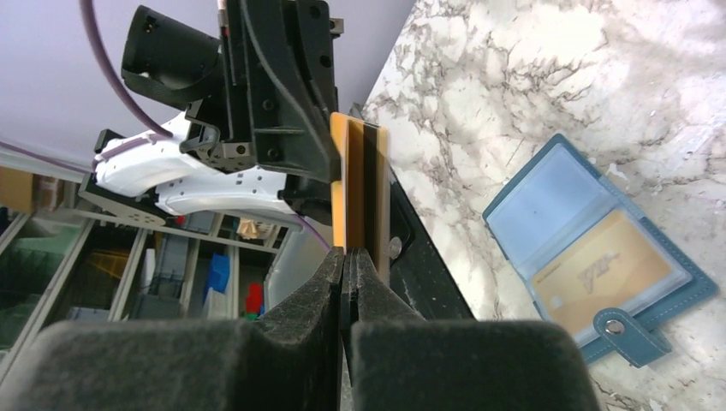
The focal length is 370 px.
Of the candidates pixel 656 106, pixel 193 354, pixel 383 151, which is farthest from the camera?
pixel 656 106

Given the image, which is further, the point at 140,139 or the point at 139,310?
the point at 139,310

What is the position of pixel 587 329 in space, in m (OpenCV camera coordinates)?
(0.151, 0.082, 0.250)

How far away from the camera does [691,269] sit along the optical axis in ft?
0.699

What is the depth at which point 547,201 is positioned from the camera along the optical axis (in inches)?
11.77

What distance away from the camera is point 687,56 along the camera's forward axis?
243 millimetres

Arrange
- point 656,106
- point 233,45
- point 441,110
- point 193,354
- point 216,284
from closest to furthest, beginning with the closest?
point 193,354
point 233,45
point 656,106
point 441,110
point 216,284

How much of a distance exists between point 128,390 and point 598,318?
0.836ft

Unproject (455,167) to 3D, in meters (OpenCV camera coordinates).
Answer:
(0.103, -0.047, 0.430)

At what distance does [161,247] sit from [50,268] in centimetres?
57.5

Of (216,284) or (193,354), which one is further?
(216,284)

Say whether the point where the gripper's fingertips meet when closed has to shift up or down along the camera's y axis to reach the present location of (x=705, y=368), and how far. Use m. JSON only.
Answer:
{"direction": "down", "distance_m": 0.070}

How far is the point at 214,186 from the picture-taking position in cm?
48.9

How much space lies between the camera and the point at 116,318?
6.512 feet

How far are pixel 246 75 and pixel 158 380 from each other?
0.717 ft

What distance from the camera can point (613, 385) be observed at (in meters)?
0.238

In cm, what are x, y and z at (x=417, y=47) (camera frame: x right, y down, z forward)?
(8.0, -25.0, 57.6)

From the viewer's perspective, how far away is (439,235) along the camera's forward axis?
1.404 feet

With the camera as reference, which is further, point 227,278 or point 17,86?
point 227,278

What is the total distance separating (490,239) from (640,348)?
0.159 meters

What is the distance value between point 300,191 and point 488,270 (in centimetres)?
24.4

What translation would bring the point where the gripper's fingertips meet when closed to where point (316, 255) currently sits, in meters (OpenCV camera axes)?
(-0.094, 0.078, 0.609)

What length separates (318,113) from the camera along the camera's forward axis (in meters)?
0.192

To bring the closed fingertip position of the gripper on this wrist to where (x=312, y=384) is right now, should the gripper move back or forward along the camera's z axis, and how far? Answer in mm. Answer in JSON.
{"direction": "back", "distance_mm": 95}

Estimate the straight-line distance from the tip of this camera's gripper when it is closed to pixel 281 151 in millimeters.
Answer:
109

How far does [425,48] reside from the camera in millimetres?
553
